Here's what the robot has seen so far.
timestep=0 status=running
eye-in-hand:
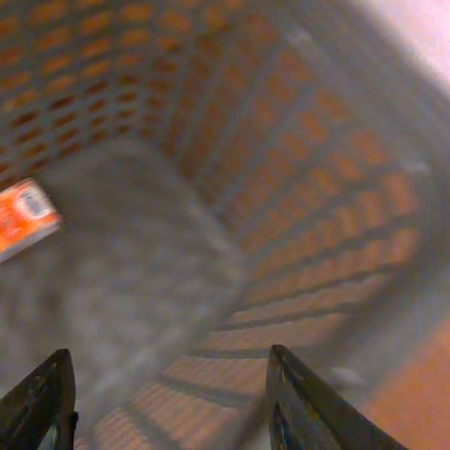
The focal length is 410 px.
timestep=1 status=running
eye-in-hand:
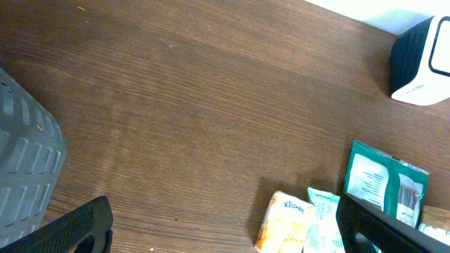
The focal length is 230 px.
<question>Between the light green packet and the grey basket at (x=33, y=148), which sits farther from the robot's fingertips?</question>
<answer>The light green packet.</answer>
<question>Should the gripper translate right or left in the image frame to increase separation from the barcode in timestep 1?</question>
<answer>Left.</answer>
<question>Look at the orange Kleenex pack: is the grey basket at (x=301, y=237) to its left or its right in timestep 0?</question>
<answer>Right.</answer>
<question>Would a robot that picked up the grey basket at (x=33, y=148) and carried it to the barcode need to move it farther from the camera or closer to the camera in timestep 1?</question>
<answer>Farther.</answer>
